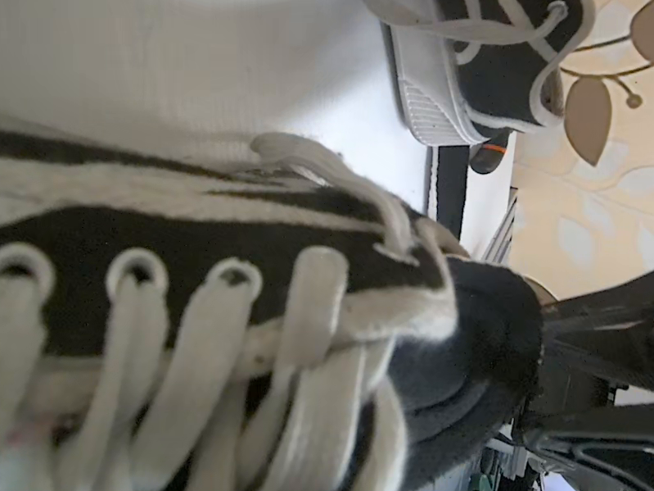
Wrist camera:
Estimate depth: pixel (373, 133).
around 27.7 cm

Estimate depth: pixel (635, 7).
around 60.2 cm

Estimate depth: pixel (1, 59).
around 10.4 cm

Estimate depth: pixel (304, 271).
around 8.6 cm

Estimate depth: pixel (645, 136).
around 66.1 cm

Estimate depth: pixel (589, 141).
around 69.6 cm

